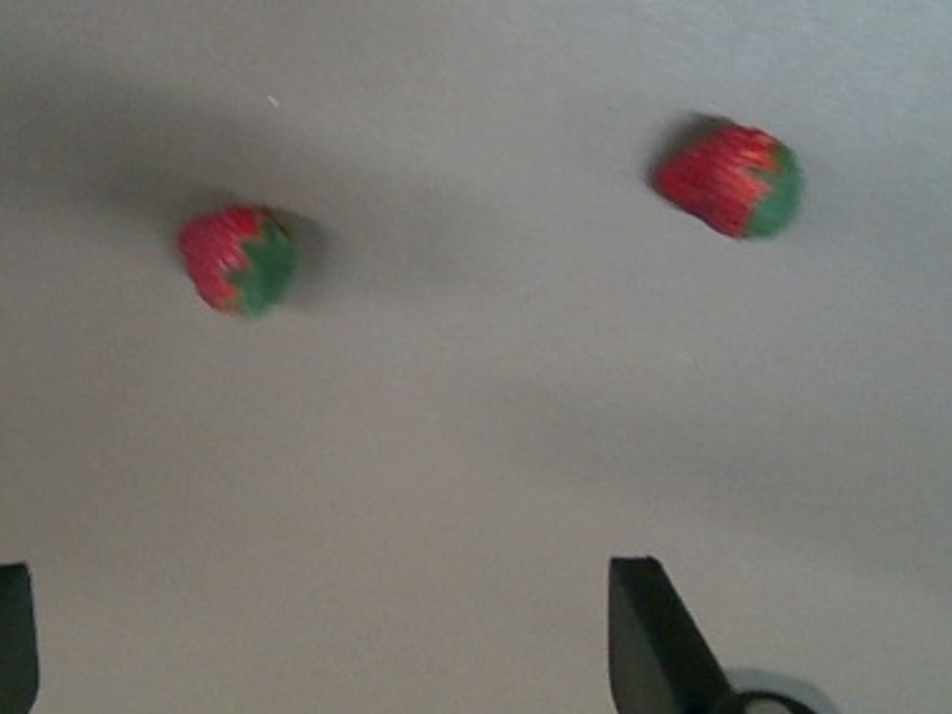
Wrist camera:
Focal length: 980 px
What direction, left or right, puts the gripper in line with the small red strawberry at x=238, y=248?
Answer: left
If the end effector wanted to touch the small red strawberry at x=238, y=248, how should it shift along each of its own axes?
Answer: 1.2 in to the left / 1.5 in up / 4.7 in forward
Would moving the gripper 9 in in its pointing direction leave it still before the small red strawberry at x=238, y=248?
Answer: no
